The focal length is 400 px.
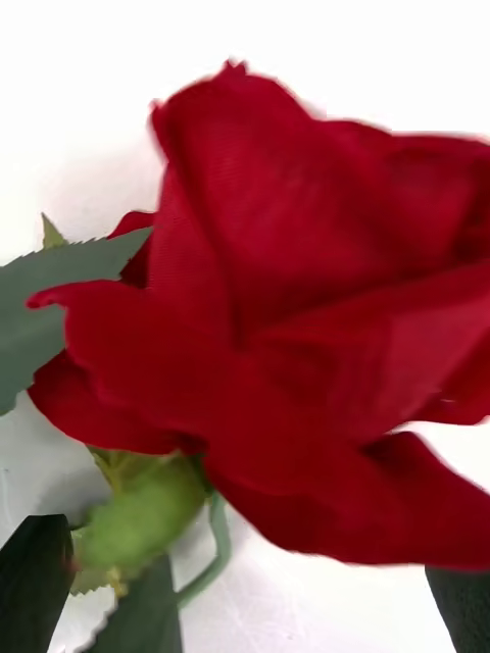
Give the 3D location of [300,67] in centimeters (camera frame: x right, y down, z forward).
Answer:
(1.5, -6.5, 10.0)

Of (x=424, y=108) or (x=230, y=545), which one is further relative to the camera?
(x=230, y=545)

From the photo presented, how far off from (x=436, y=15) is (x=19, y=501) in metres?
0.178

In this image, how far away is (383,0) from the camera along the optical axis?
3.79 inches

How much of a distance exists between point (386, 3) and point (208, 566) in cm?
16.5

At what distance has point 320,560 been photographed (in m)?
0.126

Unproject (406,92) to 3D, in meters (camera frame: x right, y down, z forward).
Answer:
(0.042, -0.059, 0.100)

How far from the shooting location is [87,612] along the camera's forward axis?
132 mm

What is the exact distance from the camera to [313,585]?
0.418ft

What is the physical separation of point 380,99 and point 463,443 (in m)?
0.098

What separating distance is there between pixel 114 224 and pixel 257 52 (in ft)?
0.187

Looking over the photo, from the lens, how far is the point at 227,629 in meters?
0.132

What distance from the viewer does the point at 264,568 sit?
0.127 m

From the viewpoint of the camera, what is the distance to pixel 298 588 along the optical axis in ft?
0.420

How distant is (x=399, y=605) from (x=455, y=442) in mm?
58

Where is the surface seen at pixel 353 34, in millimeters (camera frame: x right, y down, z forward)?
(28, -72, 98)

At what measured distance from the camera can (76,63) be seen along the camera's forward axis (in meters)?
0.102

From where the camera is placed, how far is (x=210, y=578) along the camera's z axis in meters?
0.129

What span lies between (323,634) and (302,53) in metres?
0.173

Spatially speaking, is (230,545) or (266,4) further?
(230,545)

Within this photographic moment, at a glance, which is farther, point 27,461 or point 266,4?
point 27,461
